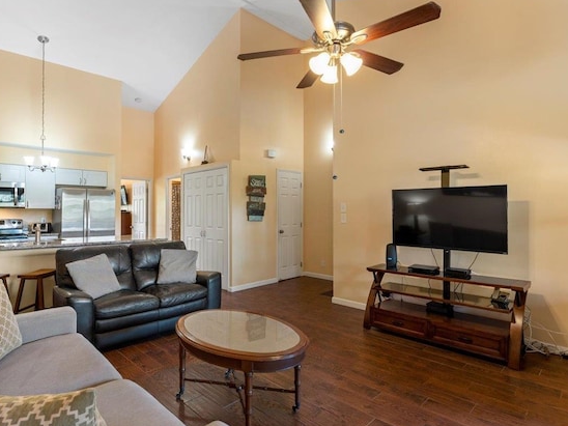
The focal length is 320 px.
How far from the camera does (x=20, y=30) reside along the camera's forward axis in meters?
4.79

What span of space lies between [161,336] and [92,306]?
2.67 feet

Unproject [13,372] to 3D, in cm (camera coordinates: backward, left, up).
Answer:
(-165, 143, -85)

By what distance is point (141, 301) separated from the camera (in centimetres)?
314

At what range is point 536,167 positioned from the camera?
10.6 feet

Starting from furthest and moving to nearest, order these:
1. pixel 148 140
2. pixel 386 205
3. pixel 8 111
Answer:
pixel 148 140, pixel 8 111, pixel 386 205

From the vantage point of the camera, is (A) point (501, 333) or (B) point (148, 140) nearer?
(A) point (501, 333)

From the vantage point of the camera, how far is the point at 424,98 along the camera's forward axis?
3865 mm

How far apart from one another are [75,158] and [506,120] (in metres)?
6.92

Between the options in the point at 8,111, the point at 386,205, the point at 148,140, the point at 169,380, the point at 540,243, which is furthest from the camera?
the point at 148,140

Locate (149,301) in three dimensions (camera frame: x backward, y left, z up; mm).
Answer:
(-3192, 1353, -884)

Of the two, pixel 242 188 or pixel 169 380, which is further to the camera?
pixel 242 188

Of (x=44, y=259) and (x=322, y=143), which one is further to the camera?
(x=322, y=143)

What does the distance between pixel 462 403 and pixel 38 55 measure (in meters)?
7.44

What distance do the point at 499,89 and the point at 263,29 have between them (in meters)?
3.88

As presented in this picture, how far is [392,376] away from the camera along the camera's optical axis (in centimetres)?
266

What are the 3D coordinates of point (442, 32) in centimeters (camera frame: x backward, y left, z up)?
(-370, -175, 201)

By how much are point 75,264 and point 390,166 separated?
12.2 ft

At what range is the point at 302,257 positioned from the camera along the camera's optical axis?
6.58 meters

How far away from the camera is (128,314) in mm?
3044

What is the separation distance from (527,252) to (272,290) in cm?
344

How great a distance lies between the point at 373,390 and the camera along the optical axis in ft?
8.06

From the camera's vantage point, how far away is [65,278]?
3169mm
